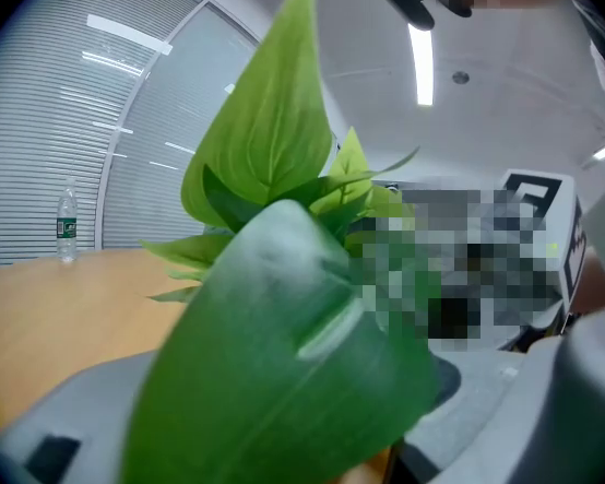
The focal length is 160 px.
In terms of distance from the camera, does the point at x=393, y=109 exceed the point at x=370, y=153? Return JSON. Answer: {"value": false}
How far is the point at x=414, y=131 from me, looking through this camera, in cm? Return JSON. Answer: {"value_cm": 243}
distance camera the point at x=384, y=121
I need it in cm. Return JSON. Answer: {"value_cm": 252}
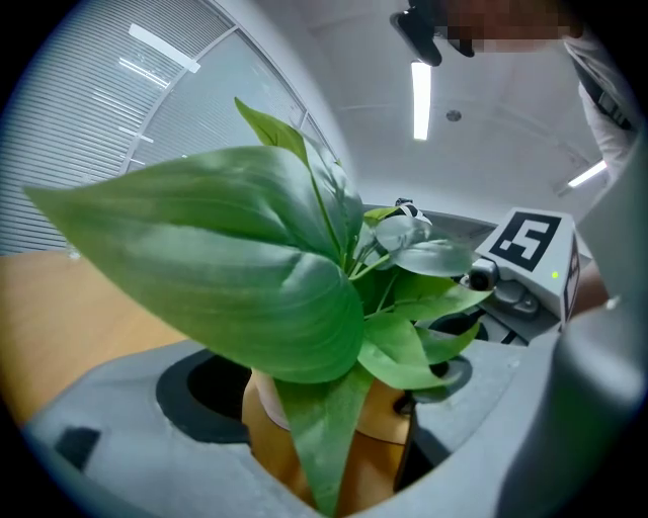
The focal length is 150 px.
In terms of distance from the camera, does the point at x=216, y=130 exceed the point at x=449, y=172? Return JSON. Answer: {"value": false}
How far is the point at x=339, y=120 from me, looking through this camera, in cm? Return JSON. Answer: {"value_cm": 206}
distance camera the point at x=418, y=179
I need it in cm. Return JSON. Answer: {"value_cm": 273}
